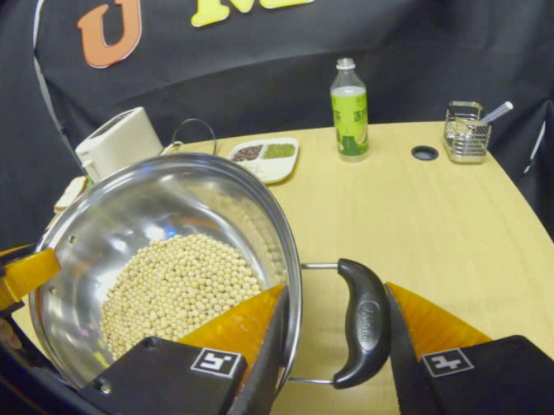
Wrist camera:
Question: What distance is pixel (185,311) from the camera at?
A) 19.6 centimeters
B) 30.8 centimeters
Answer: A)

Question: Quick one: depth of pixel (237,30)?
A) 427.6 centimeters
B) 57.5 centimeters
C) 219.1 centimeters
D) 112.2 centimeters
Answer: B)

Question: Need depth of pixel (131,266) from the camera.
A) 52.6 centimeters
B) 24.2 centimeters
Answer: B)

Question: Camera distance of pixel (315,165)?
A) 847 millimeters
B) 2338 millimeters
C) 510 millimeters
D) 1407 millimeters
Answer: C)

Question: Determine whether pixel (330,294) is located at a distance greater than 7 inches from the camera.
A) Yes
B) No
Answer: A)

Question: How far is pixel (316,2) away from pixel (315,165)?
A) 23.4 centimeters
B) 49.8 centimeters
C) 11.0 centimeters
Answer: B)

